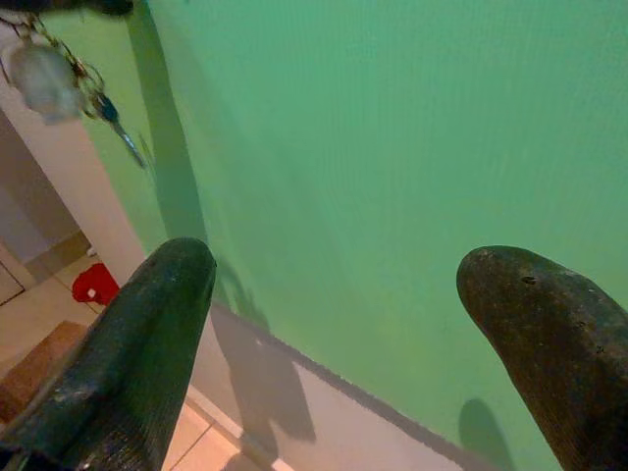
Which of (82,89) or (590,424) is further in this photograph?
(82,89)

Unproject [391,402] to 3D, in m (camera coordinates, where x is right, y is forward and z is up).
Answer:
(0.053, 0.268, -0.115)

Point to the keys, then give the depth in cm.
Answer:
(58,78), 25.1 cm

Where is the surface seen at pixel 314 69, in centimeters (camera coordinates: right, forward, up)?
(0.1, 15.7, 6.6)

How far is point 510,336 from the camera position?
8.0 cm

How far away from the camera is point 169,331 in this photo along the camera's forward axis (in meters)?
0.071

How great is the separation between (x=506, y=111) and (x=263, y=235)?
0.166 metres

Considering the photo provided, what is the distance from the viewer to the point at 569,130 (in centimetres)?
11.2

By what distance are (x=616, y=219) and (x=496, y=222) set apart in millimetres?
36

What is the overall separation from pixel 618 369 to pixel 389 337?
17.0 cm

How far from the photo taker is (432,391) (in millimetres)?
223

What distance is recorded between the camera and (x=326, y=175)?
0.186 metres

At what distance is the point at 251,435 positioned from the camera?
0.717 meters

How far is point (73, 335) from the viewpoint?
1.087 meters

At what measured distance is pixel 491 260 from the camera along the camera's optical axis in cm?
8.8

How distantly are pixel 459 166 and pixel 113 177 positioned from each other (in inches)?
13.50

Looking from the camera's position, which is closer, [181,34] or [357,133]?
[357,133]

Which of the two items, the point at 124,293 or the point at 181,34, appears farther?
the point at 181,34
